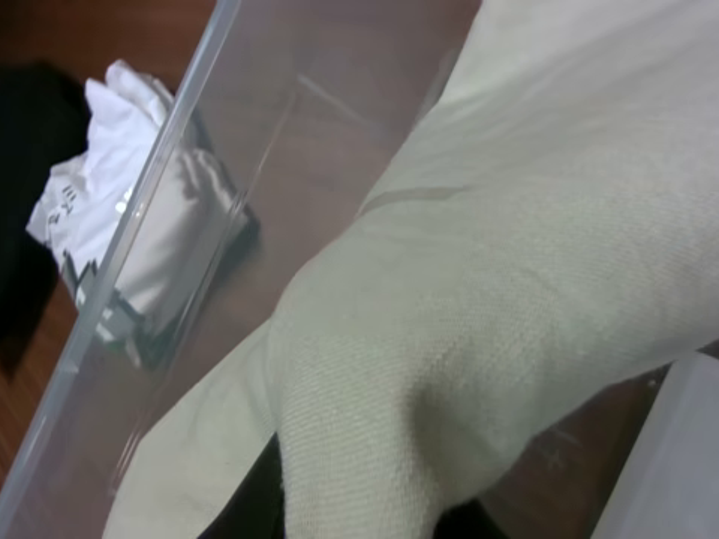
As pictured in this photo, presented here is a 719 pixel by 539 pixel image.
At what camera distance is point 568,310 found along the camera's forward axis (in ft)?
0.27

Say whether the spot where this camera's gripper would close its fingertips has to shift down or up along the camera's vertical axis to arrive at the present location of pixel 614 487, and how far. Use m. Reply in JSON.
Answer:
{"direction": "down", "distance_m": 0.055}

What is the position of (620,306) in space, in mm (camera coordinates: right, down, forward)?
(45, 6, 84)

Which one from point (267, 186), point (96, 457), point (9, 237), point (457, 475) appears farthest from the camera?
point (9, 237)

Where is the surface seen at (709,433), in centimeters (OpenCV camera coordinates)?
(13.6, 6.4, 18.7)

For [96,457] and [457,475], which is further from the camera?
[96,457]

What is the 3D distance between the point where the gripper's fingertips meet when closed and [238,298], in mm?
228

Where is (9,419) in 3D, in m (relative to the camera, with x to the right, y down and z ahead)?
(-0.292, 0.126, 0.404)

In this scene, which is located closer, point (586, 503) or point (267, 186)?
point (586, 503)

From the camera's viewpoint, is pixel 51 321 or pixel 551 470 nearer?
pixel 551 470

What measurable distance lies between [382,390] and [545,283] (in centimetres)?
3.3

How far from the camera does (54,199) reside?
0.38m

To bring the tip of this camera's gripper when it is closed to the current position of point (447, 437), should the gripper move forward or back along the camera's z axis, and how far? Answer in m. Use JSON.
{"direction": "back", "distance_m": 0.019}

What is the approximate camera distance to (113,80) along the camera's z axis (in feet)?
1.13

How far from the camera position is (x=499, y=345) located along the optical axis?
7.8 centimetres

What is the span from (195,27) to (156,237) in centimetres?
19.5

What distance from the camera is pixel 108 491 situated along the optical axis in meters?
0.20

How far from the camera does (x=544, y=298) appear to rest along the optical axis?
0.266 feet

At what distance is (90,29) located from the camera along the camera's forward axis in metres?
0.46

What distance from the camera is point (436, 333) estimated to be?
3.05 inches

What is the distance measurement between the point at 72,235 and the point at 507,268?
0.36 m

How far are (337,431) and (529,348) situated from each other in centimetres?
3.3

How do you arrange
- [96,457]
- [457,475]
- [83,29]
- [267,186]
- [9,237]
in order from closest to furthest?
[457,475], [96,457], [267,186], [9,237], [83,29]

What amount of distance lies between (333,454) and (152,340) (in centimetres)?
28.1

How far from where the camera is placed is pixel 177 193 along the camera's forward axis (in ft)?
0.95

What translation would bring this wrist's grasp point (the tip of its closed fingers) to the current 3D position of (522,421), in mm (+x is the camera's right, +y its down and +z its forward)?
(26, -10, -15)

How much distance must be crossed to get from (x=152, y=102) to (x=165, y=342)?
0.545 ft
